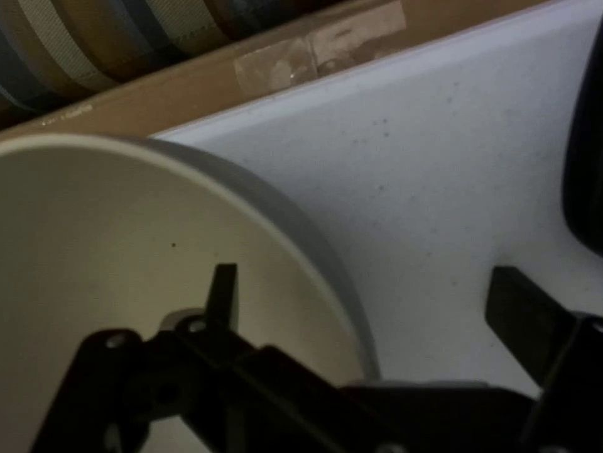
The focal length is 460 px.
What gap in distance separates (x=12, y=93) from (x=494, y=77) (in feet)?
0.832

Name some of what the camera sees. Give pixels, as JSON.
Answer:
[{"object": "beige bowl", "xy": [66, 251]}]

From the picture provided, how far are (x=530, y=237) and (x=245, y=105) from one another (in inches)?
4.35

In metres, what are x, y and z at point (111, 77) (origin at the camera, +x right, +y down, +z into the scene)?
(-0.105, -0.082, 0.251)

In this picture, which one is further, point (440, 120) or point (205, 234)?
point (205, 234)

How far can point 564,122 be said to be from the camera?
146 millimetres

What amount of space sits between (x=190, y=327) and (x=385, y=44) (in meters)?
0.120

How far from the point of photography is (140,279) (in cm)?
19.6

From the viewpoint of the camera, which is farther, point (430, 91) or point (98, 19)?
point (98, 19)

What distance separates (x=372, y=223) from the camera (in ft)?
0.559

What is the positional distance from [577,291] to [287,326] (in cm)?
10.4

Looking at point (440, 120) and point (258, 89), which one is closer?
point (440, 120)

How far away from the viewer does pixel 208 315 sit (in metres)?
0.119

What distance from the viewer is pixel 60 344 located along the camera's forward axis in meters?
0.191

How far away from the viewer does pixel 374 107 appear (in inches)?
6.22

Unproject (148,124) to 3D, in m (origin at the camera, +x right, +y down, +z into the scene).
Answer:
(-0.071, -0.047, 0.210)

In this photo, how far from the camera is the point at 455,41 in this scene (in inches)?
5.80

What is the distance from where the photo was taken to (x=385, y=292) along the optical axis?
17.8cm
